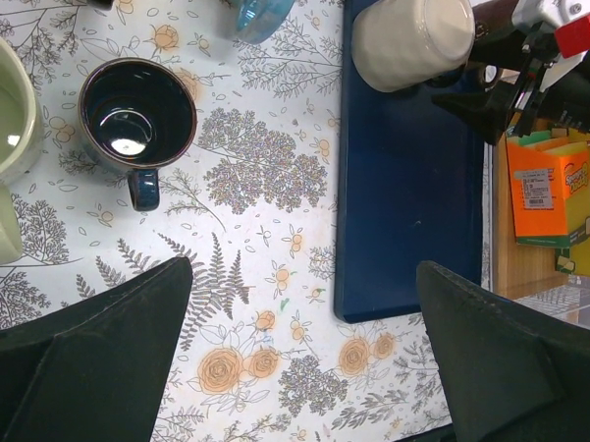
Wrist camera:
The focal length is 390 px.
### Measuring sideways from the dark blue mug at x=134, y=118, which edge of the frame, left or right, could a ruler reach only in the longest distance?
Right

### If objects are stored in an array ordered by image column, with index 0 at the left, which gets the last index: the dark blue mug at x=134, y=118 or the orange packs at x=540, y=185?
The orange packs

### If a flash went off at the camera, which object would its light reach last, the orange packs at x=540, y=185 or the dark blue mug at x=134, y=118?
The orange packs

